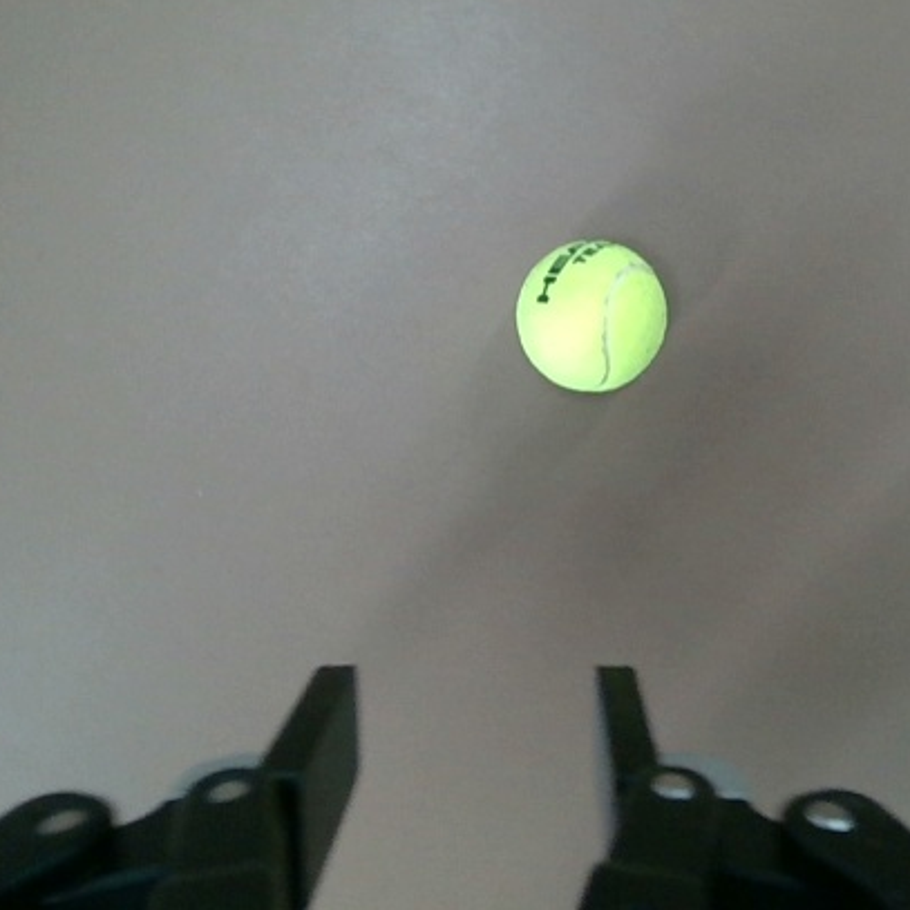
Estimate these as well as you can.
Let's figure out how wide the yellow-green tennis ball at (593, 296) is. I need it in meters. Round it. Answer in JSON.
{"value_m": 0.06}
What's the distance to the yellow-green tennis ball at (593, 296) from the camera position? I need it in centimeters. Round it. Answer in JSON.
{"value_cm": 35}
